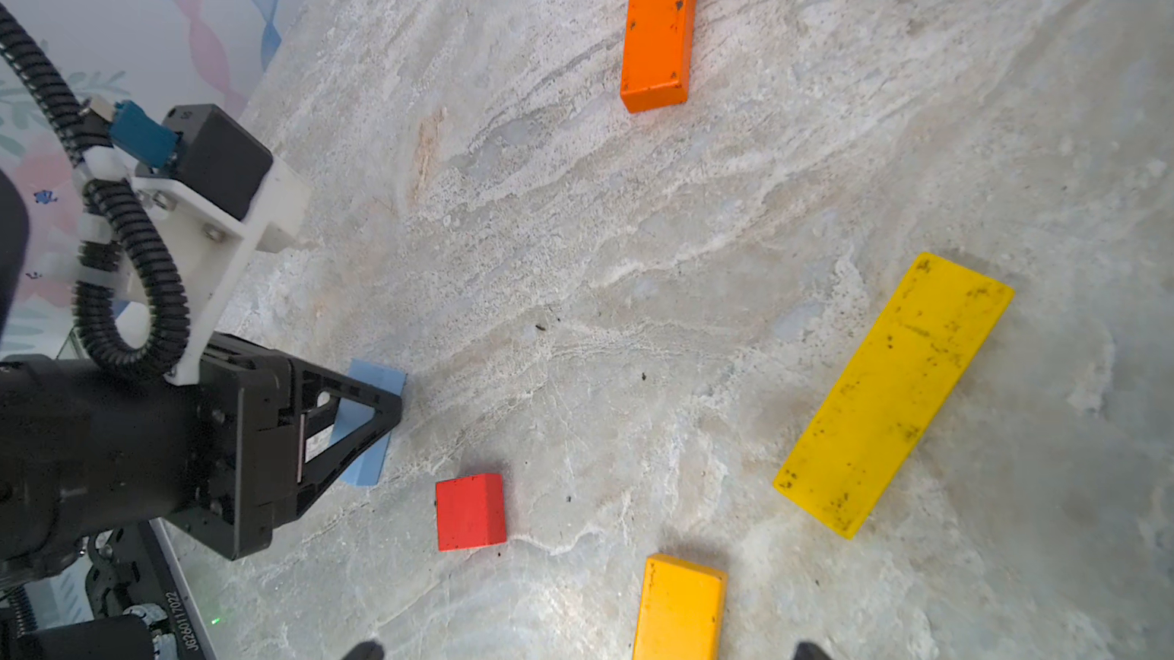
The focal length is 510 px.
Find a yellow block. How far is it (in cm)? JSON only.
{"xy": [945, 309], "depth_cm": 16.6}
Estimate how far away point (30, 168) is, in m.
0.380
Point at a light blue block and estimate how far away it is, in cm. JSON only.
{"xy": [362, 473], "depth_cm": 27.0}
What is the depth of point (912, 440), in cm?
16.4
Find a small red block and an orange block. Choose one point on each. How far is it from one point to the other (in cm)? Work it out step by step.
Small red block: pixel (468, 499), depth ~ 23.3 cm
Orange block: pixel (646, 90), depth ~ 22.8 cm
Gap in the image plane ~ 18.9 cm
Depth gap = 23.3 - 22.8 = 0.5 cm
Distance = sqrt(gap in the image plane**2 + depth gap**2) = sqrt(18.9**2 + 0.5**2) = 18.9 cm
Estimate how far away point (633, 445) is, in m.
0.219
